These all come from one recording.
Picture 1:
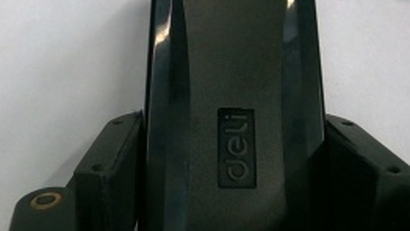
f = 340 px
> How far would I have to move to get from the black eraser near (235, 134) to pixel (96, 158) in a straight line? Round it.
0.03 m
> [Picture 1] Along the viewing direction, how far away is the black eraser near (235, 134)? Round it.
0.08 m
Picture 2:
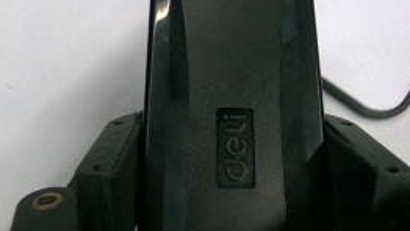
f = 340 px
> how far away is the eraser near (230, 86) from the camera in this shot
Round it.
0.08 m
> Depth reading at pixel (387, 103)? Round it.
0.17 m
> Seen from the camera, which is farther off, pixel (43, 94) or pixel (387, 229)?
Pixel (43, 94)
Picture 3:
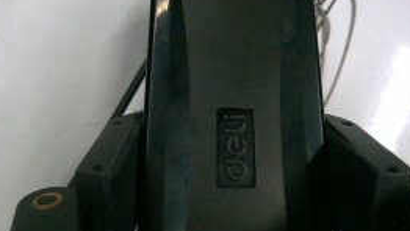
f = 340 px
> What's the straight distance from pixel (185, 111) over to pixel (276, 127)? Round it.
0.02 m
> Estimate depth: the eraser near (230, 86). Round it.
0.09 m
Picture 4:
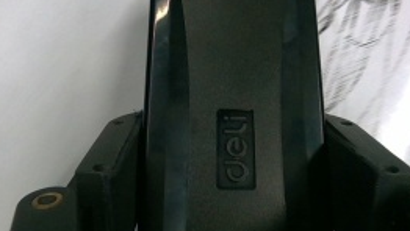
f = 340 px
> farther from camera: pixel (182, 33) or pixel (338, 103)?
Pixel (338, 103)
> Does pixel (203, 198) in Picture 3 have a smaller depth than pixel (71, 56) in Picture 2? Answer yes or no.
Yes
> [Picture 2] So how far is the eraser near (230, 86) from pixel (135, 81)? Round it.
0.10 m
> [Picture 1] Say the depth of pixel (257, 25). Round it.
0.09 m
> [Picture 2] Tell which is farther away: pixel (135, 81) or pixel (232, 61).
Pixel (135, 81)
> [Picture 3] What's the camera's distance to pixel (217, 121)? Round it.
0.08 m
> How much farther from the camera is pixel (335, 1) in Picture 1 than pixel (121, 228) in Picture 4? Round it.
0.07 m
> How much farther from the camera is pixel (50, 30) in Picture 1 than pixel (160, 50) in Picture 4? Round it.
0.04 m
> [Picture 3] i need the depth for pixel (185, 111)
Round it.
0.08 m
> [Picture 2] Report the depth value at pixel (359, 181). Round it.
0.07 m
